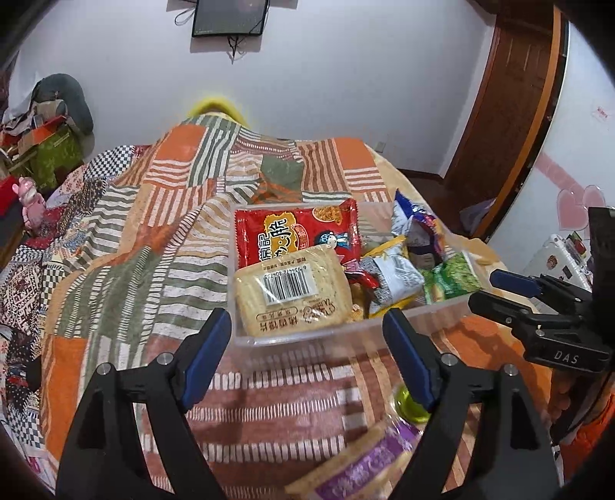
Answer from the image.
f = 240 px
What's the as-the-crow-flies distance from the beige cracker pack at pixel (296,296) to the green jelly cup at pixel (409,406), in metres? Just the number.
0.14
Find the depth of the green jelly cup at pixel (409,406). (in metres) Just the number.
0.15
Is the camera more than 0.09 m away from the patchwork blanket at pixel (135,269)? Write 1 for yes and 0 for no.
1
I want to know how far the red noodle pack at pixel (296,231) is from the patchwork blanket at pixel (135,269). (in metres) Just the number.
0.20
